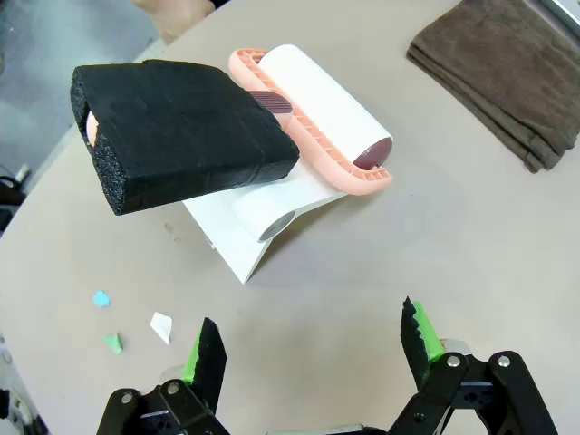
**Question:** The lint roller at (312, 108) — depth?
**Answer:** It's 18.1cm away.

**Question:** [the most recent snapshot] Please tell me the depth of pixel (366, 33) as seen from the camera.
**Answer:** I'd estimate 25.7cm.

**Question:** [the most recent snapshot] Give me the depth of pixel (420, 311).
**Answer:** 12.2cm from the camera.

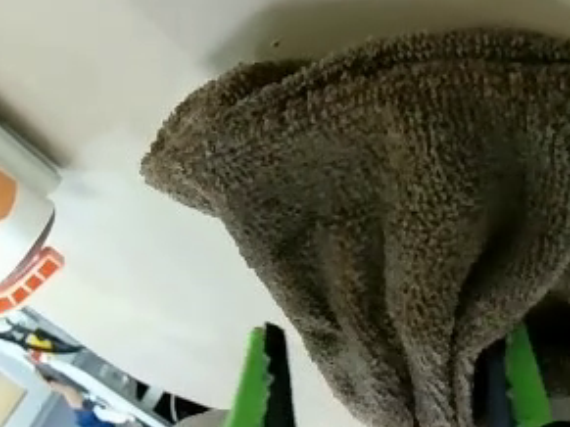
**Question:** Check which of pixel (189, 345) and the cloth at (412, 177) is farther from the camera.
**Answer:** I think pixel (189, 345).

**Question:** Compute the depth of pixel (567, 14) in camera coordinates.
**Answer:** It's 10.4cm away.

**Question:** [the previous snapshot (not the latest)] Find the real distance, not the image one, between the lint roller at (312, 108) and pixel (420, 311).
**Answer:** roughly 12.6cm

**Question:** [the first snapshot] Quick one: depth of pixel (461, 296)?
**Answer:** I'd estimate 22.2cm.

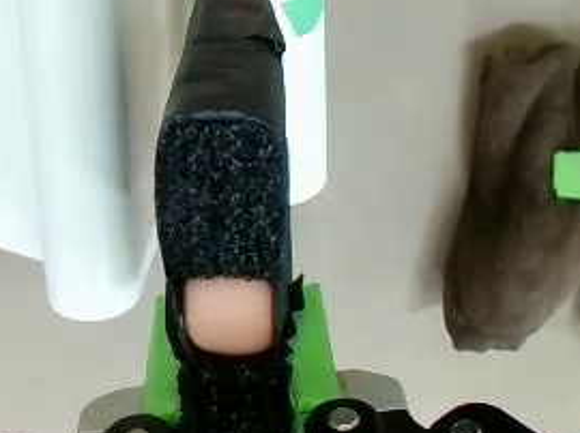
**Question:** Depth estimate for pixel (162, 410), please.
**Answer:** Its depth is about 11.4cm.

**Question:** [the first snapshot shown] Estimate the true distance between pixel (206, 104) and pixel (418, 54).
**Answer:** Straight line: 20.9cm.

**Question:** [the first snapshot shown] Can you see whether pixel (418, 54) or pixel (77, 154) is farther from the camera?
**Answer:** It's pixel (77, 154).

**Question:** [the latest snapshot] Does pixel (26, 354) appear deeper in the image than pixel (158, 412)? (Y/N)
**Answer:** Y

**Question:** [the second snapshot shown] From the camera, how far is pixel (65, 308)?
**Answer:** Maybe 62.4cm.

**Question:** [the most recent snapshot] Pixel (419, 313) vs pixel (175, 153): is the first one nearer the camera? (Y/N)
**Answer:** N

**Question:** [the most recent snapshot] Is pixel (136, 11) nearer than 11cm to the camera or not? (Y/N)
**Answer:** N

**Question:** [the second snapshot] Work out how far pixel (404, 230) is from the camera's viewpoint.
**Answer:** Its depth is about 11.5cm.

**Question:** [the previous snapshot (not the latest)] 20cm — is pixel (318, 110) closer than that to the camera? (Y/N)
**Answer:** Y

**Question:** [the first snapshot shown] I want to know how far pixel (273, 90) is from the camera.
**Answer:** Roughly 18.3cm from the viewpoint.

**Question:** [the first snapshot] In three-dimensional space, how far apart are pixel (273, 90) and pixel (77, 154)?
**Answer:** Roughly 24.2cm in a straight line.

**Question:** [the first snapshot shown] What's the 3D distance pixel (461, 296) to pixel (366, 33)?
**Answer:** Roughly 24.0cm in a straight line.

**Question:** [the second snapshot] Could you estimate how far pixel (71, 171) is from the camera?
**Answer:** The camera is 28.6cm from pixel (71, 171).

